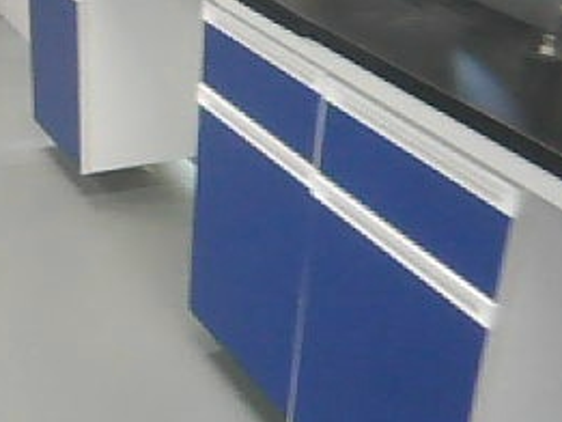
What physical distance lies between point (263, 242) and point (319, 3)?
39.2 cm

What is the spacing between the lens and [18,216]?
2.450m

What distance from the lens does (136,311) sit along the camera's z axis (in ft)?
6.926

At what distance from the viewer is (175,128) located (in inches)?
101.32

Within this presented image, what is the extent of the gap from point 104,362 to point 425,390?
0.766 m

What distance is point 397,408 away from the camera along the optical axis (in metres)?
1.422

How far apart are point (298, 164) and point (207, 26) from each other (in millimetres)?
336

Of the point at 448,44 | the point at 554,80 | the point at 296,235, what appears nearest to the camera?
the point at 554,80

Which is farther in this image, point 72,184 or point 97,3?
point 72,184

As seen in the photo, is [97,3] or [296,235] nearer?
[296,235]

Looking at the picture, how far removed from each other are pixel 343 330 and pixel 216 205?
40.8 centimetres

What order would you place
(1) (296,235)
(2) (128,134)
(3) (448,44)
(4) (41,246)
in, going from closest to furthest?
(3) (448,44) → (1) (296,235) → (4) (41,246) → (2) (128,134)

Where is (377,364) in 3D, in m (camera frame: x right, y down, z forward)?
(0.128, 0.206, 1.444)

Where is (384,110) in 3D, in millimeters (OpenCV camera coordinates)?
(124, -121, 1339)

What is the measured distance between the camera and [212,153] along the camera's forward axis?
180.0cm

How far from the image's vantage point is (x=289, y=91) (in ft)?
5.050

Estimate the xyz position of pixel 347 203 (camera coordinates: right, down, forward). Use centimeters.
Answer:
(8.8, -0.9, 144.7)

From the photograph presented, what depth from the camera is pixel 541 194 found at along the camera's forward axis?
3.649ft

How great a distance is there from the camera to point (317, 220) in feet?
5.004

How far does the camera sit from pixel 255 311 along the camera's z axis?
1.744 m

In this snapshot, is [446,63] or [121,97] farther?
[121,97]

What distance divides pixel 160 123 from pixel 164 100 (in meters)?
0.060

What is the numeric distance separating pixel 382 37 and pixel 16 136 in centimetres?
173.4
